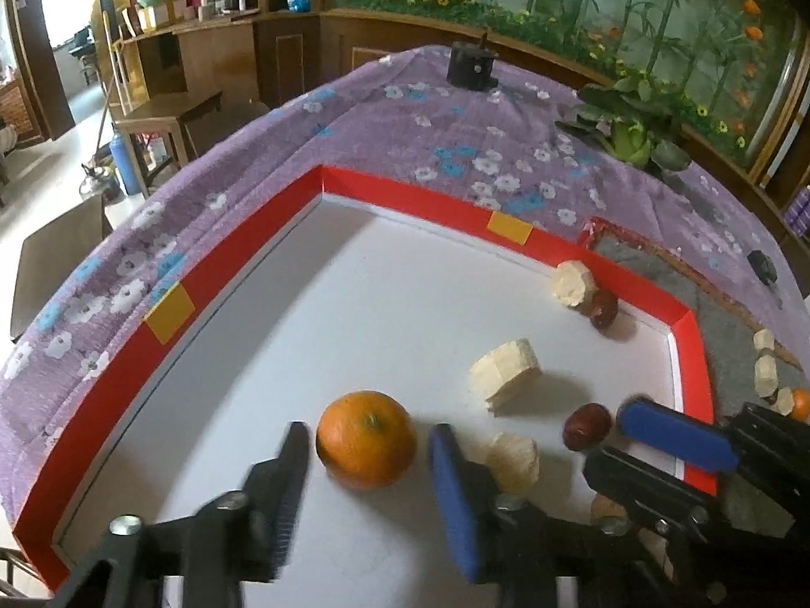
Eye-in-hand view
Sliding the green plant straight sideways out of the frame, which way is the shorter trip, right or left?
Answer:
Right
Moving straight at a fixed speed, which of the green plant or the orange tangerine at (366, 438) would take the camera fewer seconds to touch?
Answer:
The orange tangerine
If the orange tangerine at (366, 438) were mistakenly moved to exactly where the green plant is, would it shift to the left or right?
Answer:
Right
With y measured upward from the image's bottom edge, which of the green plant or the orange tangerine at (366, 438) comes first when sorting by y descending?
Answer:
The green plant
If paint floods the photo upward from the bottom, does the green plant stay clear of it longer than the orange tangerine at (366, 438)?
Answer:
Yes
